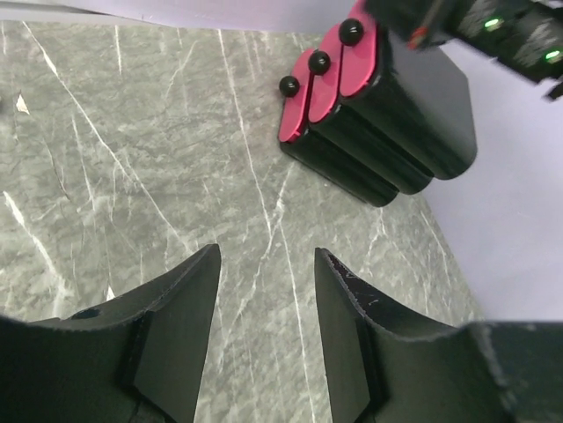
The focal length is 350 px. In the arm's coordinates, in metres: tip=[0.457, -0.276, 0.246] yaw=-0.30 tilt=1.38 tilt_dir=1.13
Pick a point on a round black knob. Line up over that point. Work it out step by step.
Round black knob: at (350, 31)
Going straight down, the gripper lands at: (132, 319)
Gap right in the picture ≈ 0.141 m
Gap up in the picture ≈ 0.318 m
Picture right, in the arm's axes = (cos(yaw), sin(yaw)) = (cos(-0.30), sin(-0.30)) = (0.955, -0.296)
Picture up, in the arm's axes = (-sin(yaw), cos(yaw)) = (0.296, 0.955)
Move = gap right × picture right + gap up × picture up = 0.141 × (0.955, -0.296) + 0.318 × (0.296, 0.955) = (0.229, 0.262) m
New position = tip + move = (0.457, -0.276) + (0.229, 0.262) = (0.686, -0.014) m
Distance to move = √(0.229² + 0.262²) = 0.348 m
Lined up before the move (within 0.02 m)? 0.348 ≥ 0.02, so no
